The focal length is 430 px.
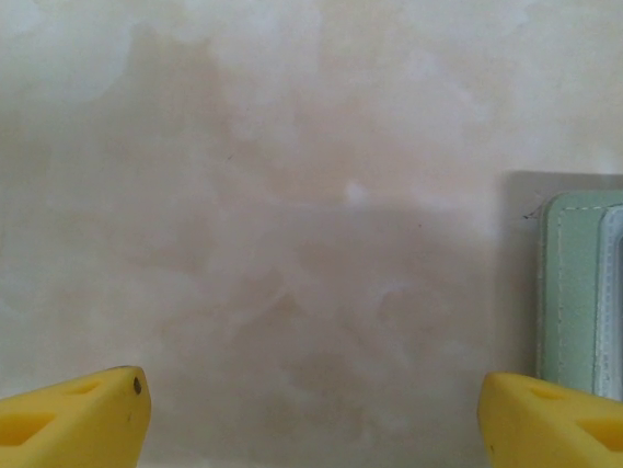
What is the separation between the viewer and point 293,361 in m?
0.106

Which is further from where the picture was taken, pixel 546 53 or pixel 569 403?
pixel 546 53

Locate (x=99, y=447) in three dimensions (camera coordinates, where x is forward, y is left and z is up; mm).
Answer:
(74, 37, -37)

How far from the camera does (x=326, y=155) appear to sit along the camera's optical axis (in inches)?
4.08

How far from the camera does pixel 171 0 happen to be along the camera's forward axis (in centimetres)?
10.5

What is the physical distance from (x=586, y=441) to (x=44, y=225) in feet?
0.403

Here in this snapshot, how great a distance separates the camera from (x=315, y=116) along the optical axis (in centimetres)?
10.4

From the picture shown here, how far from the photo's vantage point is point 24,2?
10.8cm

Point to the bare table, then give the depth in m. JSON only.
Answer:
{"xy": [297, 132], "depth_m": 0.104}

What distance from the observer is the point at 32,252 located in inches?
4.32

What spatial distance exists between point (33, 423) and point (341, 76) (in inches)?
3.67

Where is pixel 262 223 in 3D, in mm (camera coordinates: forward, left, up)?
(105, 12, 3)

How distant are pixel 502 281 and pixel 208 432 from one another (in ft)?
0.266

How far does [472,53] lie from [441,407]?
8.4 cm

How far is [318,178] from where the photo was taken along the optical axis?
0.341 feet

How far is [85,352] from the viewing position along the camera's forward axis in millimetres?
109
